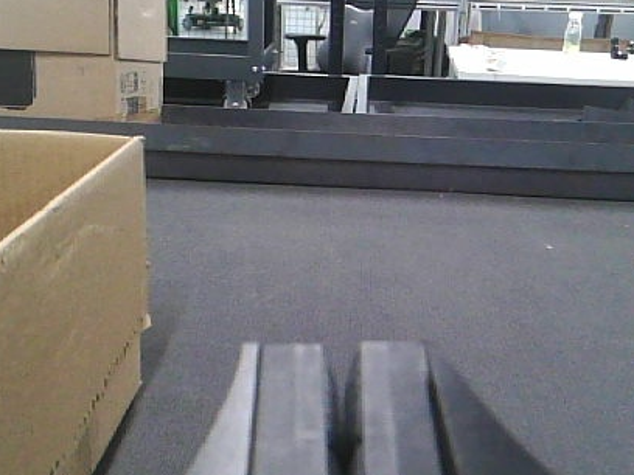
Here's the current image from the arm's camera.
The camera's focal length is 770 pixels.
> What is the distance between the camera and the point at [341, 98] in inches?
75.5 inches
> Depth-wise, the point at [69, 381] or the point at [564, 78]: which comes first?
the point at [69, 381]
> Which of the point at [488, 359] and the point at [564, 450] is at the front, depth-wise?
the point at [564, 450]
